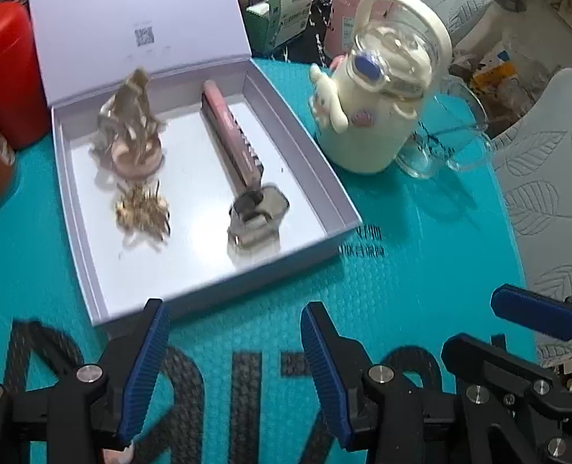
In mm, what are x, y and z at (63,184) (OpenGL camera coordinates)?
(-182, 39, -237)

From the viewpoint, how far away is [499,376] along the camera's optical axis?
102 millimetres

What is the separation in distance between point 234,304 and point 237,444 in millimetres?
119

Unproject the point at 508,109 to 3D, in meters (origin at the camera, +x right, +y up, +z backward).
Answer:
(1.301, 0.662, -1.563)

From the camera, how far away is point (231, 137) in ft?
1.01

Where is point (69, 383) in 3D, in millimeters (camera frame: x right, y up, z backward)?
(-51, -39, -66)

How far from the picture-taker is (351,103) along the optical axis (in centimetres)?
28.8

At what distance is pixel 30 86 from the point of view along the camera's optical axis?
24.8cm

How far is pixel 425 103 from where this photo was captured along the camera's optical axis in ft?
0.94

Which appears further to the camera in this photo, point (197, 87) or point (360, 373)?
point (197, 87)

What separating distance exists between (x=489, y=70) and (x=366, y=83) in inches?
78.48

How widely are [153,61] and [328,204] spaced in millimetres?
223

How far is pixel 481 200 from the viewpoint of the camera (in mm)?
413

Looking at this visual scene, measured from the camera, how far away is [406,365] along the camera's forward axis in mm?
293

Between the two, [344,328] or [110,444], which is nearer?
[110,444]

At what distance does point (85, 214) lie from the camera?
27.9 centimetres

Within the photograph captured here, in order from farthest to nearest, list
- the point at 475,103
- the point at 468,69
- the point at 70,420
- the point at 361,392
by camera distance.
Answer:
the point at 468,69 > the point at 475,103 > the point at 361,392 > the point at 70,420

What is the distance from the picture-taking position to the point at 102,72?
273mm

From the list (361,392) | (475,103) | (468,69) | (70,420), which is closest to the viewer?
(70,420)

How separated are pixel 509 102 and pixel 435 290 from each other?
6.046 ft

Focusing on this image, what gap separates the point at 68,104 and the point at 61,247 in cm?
14.1

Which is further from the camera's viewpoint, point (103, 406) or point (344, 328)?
point (344, 328)

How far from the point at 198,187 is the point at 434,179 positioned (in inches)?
11.37
